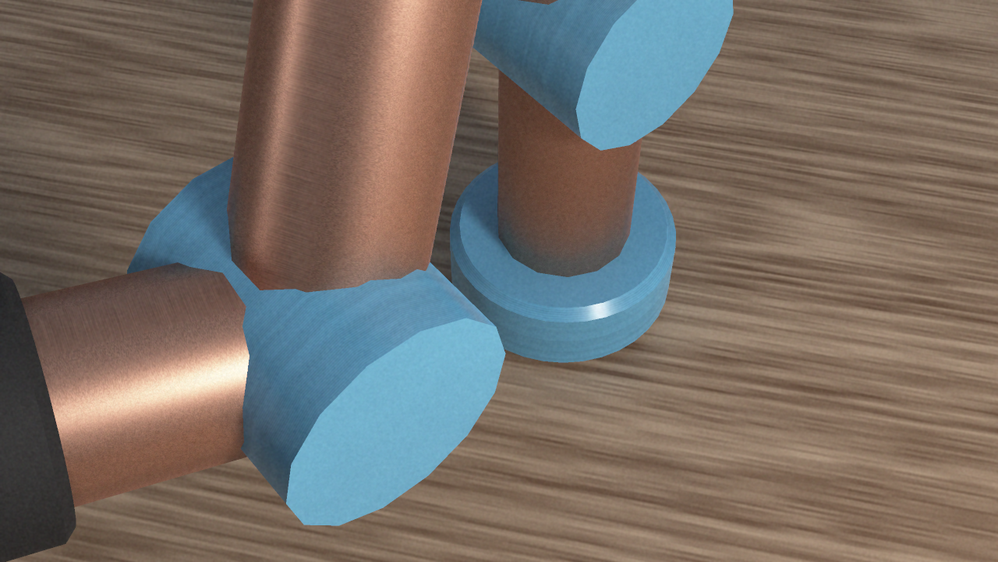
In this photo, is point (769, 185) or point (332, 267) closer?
point (332, 267)

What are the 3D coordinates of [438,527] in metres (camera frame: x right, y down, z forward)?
(-0.022, 0.090, 0.492)

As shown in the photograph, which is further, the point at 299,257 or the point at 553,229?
the point at 553,229

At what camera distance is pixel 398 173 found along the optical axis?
1.029 ft

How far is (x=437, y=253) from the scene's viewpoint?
0.570 metres

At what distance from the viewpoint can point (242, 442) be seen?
0.330 meters

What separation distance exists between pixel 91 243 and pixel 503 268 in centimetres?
18.2

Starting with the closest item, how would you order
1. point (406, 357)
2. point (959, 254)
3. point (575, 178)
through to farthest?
point (406, 357)
point (575, 178)
point (959, 254)

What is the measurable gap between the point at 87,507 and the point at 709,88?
33.2 cm

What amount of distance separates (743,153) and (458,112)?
1.002ft

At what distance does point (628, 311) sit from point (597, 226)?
3.9 cm

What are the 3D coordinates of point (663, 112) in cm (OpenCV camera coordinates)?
(5.5, -5.6, 45.0)

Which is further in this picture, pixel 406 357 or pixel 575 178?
pixel 575 178

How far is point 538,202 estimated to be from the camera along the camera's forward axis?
1.600ft

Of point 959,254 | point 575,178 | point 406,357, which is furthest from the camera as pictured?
point 959,254

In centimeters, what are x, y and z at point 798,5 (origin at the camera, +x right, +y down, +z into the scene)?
(14.8, -13.6, 66.6)

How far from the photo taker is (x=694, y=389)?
52.9 cm

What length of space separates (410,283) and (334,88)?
0.054 meters

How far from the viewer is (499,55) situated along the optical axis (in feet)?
1.426

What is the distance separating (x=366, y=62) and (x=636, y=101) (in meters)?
0.155

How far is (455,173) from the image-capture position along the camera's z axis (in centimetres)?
59.7

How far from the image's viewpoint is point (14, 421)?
0.963 ft

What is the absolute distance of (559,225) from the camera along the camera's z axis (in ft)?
1.623
